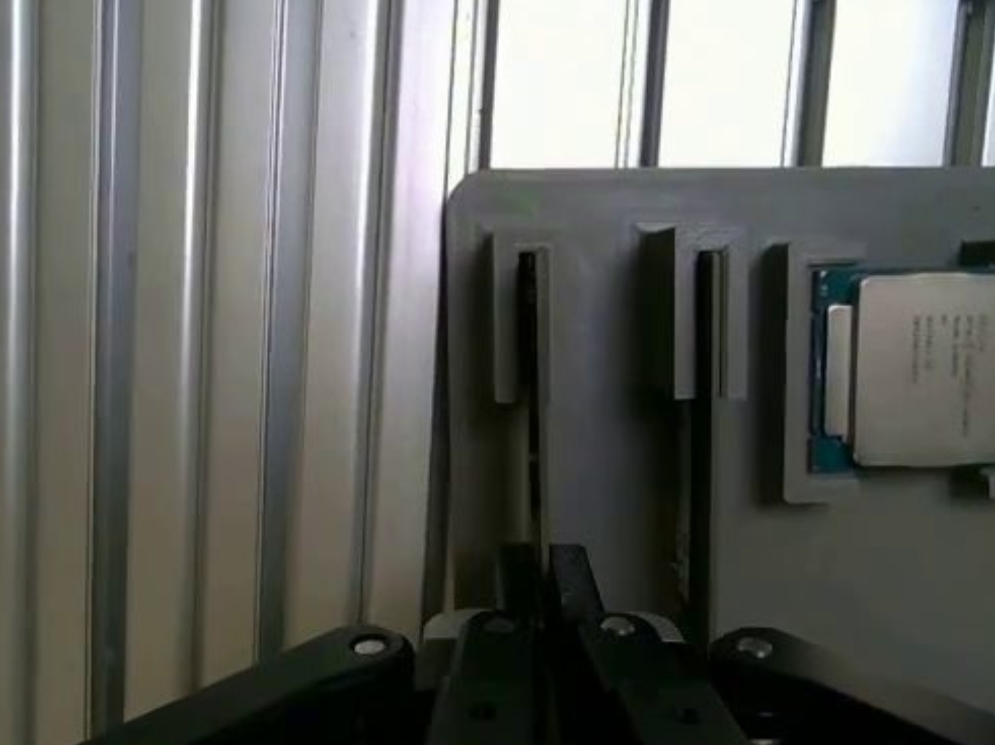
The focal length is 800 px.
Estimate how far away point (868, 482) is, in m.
0.188
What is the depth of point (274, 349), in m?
0.188
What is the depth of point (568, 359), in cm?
18.3
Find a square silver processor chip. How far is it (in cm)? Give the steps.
Pixel: (937, 333)
Endpoints: (936, 467), (940, 275)
Span in pixels = √((940 - 936)² + (467 - 275)²) = 192 px
Physical span ≈ 4.2 cm
Distance = focal length · physical span / span in pixels = 800 · 4.2 / 192 = 17.5 cm
